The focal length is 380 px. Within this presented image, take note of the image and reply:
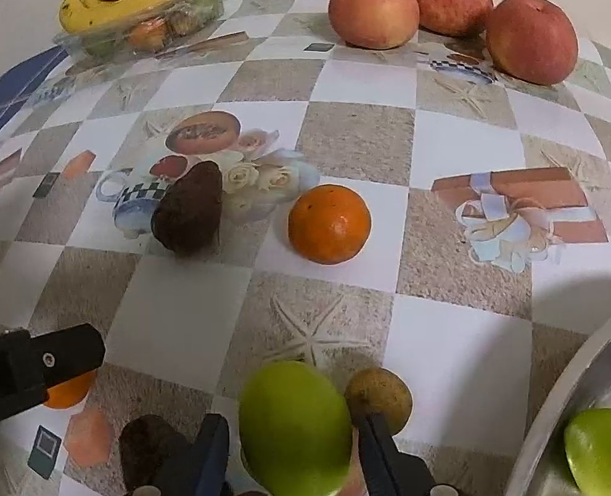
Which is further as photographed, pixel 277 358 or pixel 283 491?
pixel 277 358

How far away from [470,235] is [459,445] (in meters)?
0.10

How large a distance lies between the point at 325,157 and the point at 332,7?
0.507 ft

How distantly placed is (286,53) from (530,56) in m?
0.19

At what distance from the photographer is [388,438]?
0.09 meters

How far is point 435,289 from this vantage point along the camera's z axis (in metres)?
0.16

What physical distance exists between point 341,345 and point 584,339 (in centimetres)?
11.9

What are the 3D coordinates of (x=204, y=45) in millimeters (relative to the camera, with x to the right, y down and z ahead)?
(-93, -203, 324)

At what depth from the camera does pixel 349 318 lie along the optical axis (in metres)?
0.16

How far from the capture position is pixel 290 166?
21.1 cm

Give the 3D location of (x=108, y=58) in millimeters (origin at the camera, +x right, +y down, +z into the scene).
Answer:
(-224, -240, 367)

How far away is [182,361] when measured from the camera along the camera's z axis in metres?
0.16

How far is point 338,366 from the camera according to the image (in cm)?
14.9

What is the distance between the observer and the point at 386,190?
19.3cm

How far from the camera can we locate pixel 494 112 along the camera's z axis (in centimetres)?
21.7

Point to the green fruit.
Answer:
(295, 440)

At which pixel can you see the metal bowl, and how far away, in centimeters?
(600, 348), 10.8 centimeters

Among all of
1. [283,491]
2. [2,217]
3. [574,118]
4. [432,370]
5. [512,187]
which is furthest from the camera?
[2,217]

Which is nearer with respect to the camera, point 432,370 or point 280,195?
point 432,370
